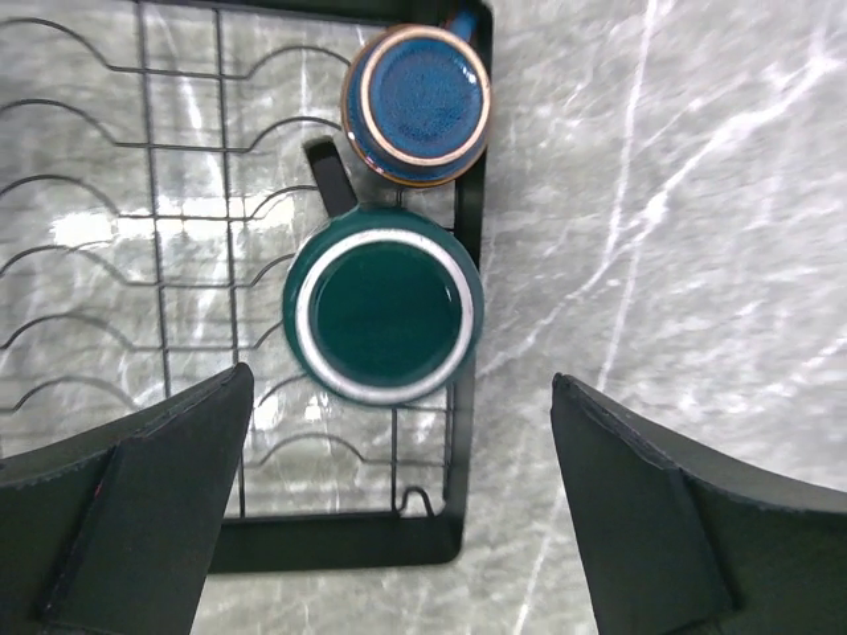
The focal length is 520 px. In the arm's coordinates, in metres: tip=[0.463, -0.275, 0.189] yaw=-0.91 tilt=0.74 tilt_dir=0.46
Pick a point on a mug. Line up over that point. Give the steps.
Mug: pixel (384, 303)
Where the gripper would land: (380, 341)
Offset right in the picture ~ 0.002 m
Offset up in the picture ~ 0.015 m
Picture right, in the arm's axes = (cos(yaw), sin(yaw)) = (cos(-0.91), sin(-0.91)) = (0.614, -0.790)
Picture up, in the arm's axes = (-sin(yaw), cos(yaw)) = (0.790, 0.614)
Move = offset right * picture right + offset up * picture up = 0.002 * (0.614, -0.790) + 0.015 * (0.790, 0.614) = (0.013, 0.008) m
Target = tip + move = (0.463, -0.275) + (0.013, 0.008) = (0.476, -0.267) m
Distance to move = sqrt(0.013**2 + 0.008**2) = 0.015 m
Already lined up (within 0.02 m)? 0.015 < 0.02, so yes
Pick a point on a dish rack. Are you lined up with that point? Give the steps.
Dish rack: pixel (148, 244)
Where the gripper would land: (380, 341)
Offset right in the picture ~ -0.120 m
Offset up in the picture ~ 0.036 m
Picture right, in the arm's axes = (cos(yaw), sin(yaw)) = (cos(-0.91), sin(-0.91)) = (0.614, -0.790)
Picture up, in the arm's axes = (-sin(yaw), cos(yaw)) = (0.790, 0.614)
Move = offset right * picture right + offset up * picture up = -0.120 * (0.614, -0.790) + 0.036 * (0.790, 0.614) = (-0.045, 0.117) m
Target = tip + move = (0.463, -0.275) + (-0.045, 0.117) = (0.418, -0.158) m
Distance to move = sqrt((-0.045)**2 + 0.117**2) = 0.125 m
Lined up (within 0.02 m)? 0.125 >= 0.02, so no
